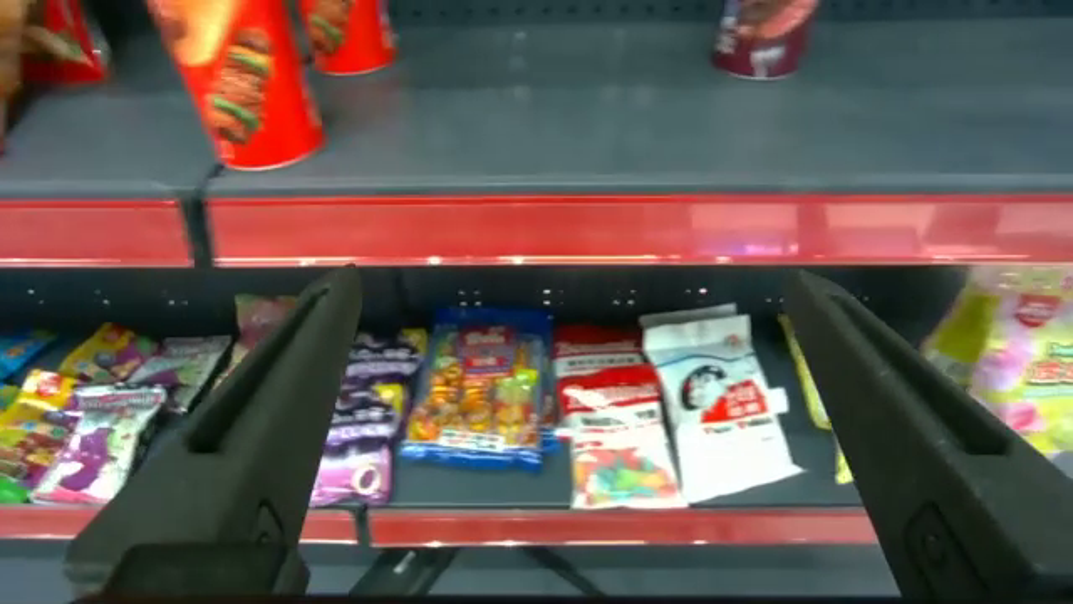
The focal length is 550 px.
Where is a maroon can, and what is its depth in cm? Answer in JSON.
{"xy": [761, 41], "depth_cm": 39.4}
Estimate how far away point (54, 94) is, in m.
0.423
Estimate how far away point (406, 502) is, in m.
0.598
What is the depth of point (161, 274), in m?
0.732
